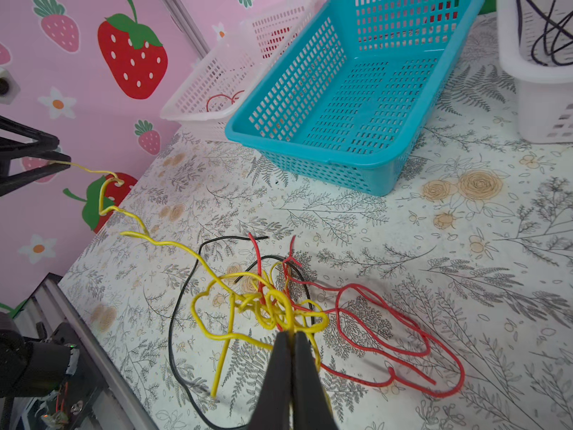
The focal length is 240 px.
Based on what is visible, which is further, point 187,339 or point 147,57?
point 147,57

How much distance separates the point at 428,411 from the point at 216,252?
31.1 cm

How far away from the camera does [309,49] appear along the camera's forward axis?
0.416 meters

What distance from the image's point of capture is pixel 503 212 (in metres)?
0.234

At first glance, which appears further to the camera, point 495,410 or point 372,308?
point 372,308

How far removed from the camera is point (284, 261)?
31.8 cm

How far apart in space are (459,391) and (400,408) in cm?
4.7

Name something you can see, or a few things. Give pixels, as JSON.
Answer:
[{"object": "yellow knot", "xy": [272, 305]}]

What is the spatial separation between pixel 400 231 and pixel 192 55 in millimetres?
832

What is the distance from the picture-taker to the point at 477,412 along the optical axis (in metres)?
0.179

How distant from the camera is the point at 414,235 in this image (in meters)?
0.262

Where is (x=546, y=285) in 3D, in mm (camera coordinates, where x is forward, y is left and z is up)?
(195, -216, -54)

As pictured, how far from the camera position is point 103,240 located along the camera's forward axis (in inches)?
22.53

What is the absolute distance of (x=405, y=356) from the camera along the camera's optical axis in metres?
0.215

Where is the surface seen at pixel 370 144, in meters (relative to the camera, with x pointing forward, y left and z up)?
(0.355, -0.126, 0.099)

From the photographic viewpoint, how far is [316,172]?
1.068 ft

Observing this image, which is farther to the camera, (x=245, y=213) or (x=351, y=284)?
(x=245, y=213)

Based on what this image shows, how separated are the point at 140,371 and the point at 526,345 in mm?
427
